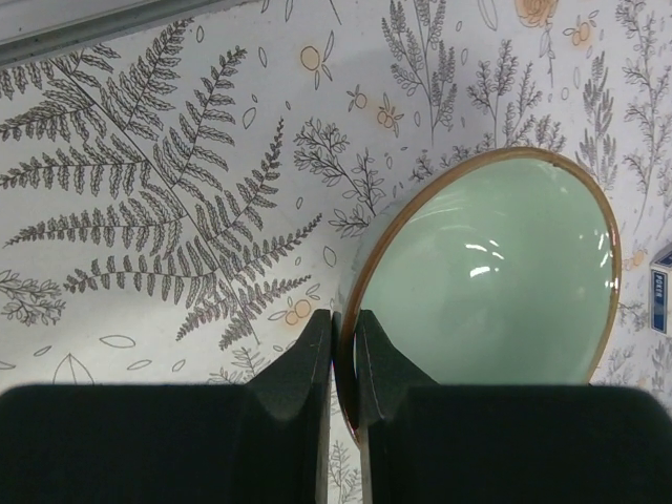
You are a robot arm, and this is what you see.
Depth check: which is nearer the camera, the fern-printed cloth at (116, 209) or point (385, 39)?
fern-printed cloth at (116, 209)
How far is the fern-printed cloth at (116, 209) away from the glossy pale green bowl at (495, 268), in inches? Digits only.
5.7
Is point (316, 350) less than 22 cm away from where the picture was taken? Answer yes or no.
yes
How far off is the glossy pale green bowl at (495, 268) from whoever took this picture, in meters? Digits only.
0.178
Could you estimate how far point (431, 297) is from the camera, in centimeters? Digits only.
17.6
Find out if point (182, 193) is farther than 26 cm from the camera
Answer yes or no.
no
